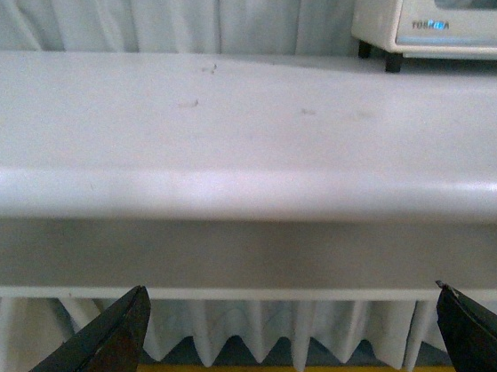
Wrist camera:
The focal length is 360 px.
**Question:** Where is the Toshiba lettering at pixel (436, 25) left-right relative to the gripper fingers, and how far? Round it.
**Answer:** Right 20 cm.

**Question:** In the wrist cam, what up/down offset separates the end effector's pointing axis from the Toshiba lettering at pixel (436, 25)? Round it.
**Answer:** Up 6 cm.

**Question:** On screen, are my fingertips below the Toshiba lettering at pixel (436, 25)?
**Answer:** Yes.

